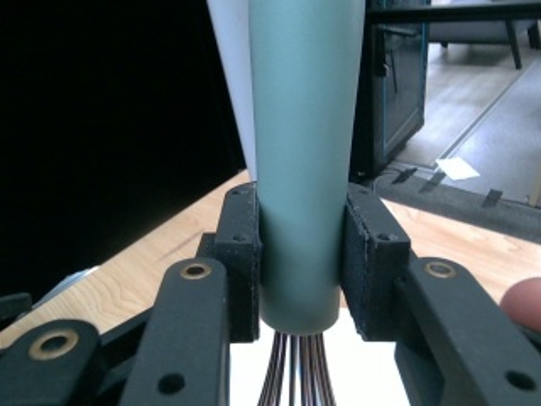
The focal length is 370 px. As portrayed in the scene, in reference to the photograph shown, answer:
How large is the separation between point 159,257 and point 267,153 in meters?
0.49

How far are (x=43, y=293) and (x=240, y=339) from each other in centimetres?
133.8

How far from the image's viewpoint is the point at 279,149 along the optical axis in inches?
3.29

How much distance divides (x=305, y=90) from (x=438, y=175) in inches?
72.51

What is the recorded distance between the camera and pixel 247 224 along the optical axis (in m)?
0.08

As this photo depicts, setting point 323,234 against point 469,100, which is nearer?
point 323,234

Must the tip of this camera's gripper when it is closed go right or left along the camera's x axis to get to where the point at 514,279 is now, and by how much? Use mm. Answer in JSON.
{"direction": "right", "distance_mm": 254}

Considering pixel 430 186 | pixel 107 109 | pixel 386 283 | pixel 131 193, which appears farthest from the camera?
pixel 430 186

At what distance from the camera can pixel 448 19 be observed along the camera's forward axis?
0.94 meters

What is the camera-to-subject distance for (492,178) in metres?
1.63

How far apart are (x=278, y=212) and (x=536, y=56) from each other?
11.653ft

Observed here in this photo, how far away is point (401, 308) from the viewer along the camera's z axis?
76mm

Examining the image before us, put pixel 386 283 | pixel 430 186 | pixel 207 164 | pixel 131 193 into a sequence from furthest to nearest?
pixel 430 186
pixel 207 164
pixel 131 193
pixel 386 283

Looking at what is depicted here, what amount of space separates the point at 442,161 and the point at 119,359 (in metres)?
1.98

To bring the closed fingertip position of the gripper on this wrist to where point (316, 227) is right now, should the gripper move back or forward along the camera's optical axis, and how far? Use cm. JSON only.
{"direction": "back", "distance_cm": 2.4}

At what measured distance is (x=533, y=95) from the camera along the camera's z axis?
2.23m

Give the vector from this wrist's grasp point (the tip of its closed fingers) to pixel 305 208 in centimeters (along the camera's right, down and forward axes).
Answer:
(-0.2, -0.7, -2.6)

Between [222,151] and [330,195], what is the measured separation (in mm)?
1458

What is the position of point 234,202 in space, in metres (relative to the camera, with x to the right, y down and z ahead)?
(-0.009, 0.000, 0.096)

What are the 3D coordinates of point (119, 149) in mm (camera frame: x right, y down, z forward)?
(-499, -176, 1215)

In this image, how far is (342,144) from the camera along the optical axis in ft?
0.28

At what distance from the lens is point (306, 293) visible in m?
0.09

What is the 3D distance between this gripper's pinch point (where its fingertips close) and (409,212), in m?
0.44

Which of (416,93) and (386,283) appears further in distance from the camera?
(416,93)

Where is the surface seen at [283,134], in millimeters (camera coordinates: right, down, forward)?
(3, -15, 82)

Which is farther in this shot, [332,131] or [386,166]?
[386,166]

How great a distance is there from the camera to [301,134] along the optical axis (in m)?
0.08
